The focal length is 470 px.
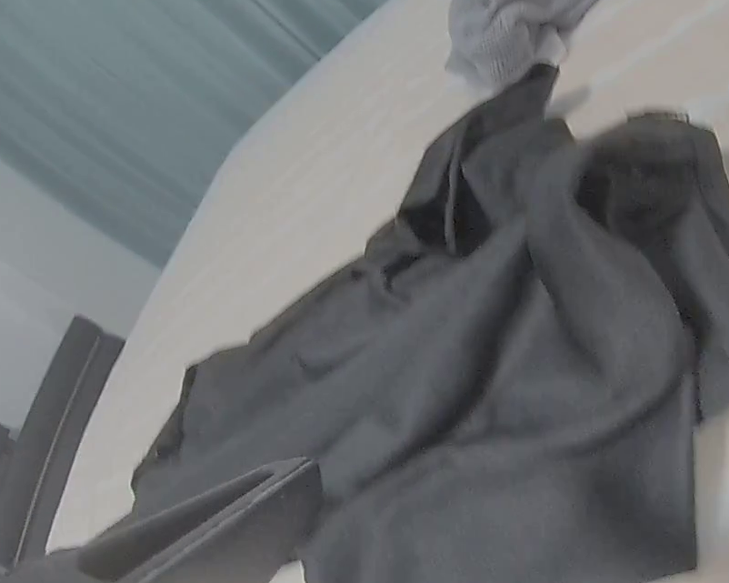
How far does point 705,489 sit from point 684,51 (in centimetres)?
21.3

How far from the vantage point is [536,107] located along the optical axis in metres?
0.221

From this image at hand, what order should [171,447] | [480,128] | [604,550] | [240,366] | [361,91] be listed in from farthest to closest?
[361,91] > [171,447] > [240,366] > [480,128] > [604,550]

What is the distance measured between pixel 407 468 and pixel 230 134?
194.9 centimetres

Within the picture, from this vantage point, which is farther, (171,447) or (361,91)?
(361,91)

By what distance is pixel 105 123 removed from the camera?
1979 millimetres

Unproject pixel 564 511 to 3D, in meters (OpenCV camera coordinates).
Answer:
(0.058, 0.071, 0.134)

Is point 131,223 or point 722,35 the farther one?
point 131,223

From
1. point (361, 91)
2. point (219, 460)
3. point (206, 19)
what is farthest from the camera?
point (206, 19)

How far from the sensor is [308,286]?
0.389m

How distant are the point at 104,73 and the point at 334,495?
210.9cm

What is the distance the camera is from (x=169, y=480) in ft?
1.349

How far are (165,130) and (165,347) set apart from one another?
1550mm

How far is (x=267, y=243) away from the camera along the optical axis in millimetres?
558

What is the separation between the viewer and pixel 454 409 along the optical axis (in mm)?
184

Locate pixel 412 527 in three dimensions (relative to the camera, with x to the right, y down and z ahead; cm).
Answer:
(1.5, 9.4, 18.2)

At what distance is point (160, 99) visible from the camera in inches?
72.45

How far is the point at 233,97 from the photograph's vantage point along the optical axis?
1.779 metres

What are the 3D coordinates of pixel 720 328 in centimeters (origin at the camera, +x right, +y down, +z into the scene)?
(9.6, 1.3, 10.5)

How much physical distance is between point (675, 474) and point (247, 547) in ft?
0.344

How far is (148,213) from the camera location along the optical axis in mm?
2389

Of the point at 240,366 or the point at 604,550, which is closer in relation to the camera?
the point at 604,550
